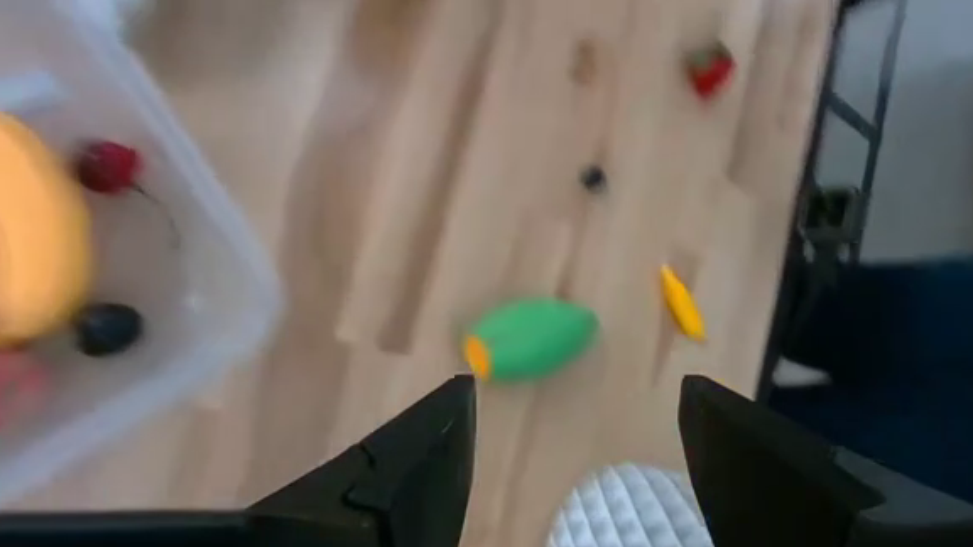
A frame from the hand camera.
Which edge should a side-to-side scan start from, left or right, if the ribbed green oval toy vegetable at pixel column 532, row 335 is meant to come ahead of the red berry at pixel column 108, row 161?
Answer: right
If the arm picks up objects in order from the right of the image to the left, which does it grab first, the ribbed green oval toy vegetable at pixel column 532, row 335 or the red berry at pixel column 108, row 161?
Answer: the ribbed green oval toy vegetable
If a sonar at the camera pinged, whose echo would come back first, the red berry at pixel column 108, row 161 or the ribbed green oval toy vegetable at pixel column 532, row 335?
Answer: the red berry
A robot ignoring depth compares the image sizes of the ribbed green oval toy vegetable at pixel column 532, row 335 and the red berry at pixel column 108, row 161. Would it underestimate or overestimate the true size of the ribbed green oval toy vegetable at pixel column 532, row 335 relative to the red berry at pixel column 108, row 161?
Answer: underestimate
If this photo were flipped upside down, would the ribbed green oval toy vegetable at pixel column 532, row 335 appear above the red berry at pixel column 108, row 161?
Answer: yes
